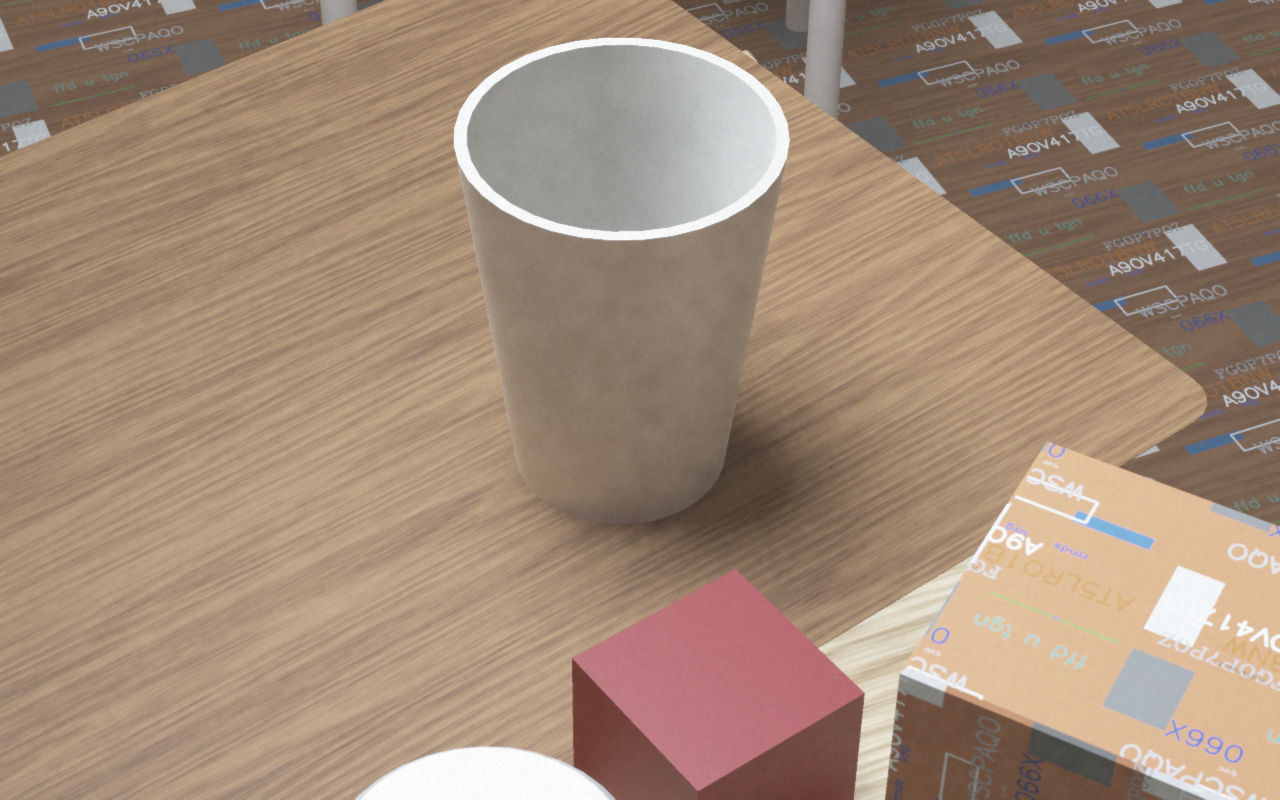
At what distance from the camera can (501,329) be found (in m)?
0.63

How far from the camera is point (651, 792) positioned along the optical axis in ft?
1.85

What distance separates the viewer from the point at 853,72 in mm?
2367

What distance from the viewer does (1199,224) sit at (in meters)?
2.21

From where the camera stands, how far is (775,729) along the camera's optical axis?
55.5 centimetres

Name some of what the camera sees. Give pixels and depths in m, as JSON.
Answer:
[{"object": "cube", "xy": [716, 705], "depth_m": 0.560}]

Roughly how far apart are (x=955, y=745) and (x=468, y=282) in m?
0.35

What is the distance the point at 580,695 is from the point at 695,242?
0.356 ft

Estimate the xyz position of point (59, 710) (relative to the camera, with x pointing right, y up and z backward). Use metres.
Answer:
(-0.142, -0.076, -0.618)

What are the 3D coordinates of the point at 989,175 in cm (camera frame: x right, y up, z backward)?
(31.1, 20.0, -225.3)

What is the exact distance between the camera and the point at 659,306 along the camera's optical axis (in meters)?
0.60

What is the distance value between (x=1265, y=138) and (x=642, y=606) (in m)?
1.77

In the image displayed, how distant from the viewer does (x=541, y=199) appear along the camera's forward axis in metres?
0.66

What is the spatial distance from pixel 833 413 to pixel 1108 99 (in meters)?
1.71

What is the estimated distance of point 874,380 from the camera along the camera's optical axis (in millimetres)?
708

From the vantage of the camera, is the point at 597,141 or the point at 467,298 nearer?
the point at 597,141

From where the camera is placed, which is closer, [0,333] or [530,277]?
[530,277]
